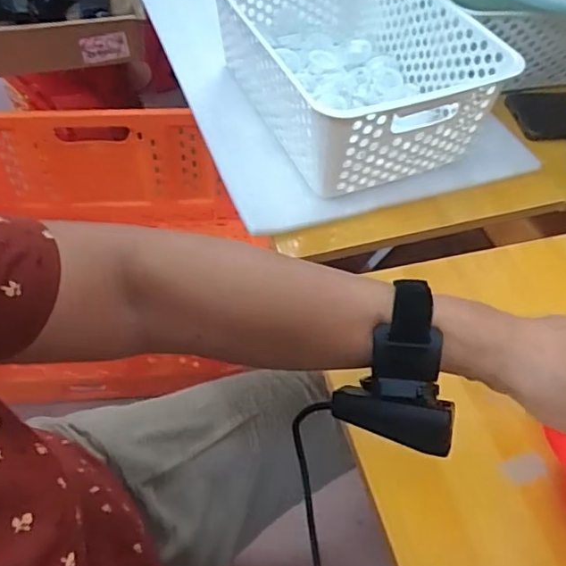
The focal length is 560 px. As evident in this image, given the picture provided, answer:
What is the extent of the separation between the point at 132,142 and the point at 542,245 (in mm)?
695

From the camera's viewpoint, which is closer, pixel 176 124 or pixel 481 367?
pixel 481 367

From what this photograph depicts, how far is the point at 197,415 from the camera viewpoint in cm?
52.0

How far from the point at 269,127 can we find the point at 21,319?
0.399m

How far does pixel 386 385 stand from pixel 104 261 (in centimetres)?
17.4

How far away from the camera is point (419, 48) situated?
0.612 metres

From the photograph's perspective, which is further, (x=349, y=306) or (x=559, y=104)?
(x=559, y=104)

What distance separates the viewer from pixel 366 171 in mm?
520

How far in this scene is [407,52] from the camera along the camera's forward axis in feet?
2.058

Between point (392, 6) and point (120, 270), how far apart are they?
0.492 metres

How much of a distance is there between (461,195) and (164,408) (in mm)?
355

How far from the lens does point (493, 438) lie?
16.60 inches

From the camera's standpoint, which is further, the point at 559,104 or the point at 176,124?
the point at 176,124

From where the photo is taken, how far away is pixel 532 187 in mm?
583

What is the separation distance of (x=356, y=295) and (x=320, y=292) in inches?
0.78

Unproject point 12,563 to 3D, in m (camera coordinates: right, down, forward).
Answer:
(-0.110, 0.114, 0.231)

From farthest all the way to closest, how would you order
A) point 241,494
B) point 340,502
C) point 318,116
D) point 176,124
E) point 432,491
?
point 176,124 → point 340,502 → point 241,494 → point 318,116 → point 432,491

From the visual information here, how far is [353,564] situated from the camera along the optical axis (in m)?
0.805

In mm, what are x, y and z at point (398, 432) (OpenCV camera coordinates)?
(67, 87, 338)

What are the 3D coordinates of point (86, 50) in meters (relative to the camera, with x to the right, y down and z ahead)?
(-0.312, -0.369, 0.867)

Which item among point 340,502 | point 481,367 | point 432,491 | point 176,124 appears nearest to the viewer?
point 481,367

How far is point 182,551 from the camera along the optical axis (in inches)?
18.78

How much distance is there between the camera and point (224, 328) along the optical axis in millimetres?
316
